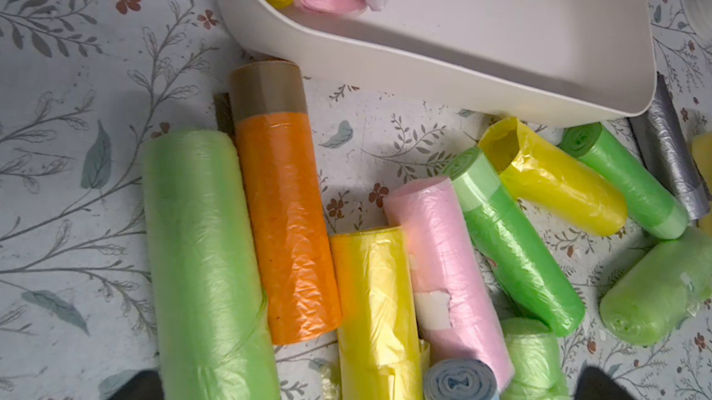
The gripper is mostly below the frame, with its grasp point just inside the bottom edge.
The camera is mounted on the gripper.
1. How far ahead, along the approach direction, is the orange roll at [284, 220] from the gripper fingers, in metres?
0.125 m.
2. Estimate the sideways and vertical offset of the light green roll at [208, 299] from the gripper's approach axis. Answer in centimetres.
Left by 7.3 cm / down by 5.7 cm.
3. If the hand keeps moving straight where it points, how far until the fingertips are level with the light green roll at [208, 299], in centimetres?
8.4 cm.
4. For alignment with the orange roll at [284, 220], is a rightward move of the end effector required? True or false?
False.
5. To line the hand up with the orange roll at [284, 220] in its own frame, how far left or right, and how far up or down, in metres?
Left by 0.043 m / down by 0.044 m.
